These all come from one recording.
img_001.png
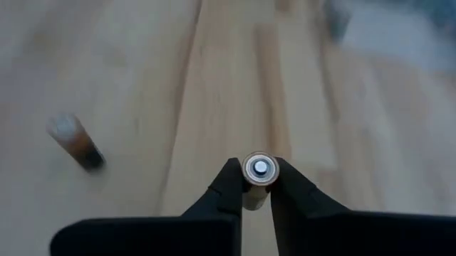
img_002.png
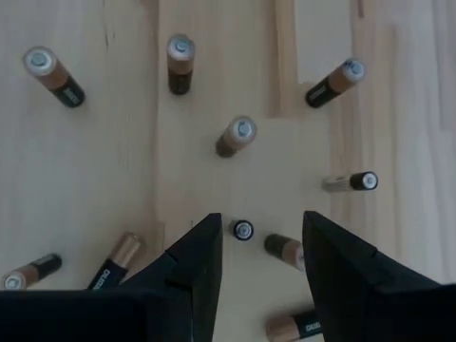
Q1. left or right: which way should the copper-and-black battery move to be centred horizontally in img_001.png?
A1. Right.

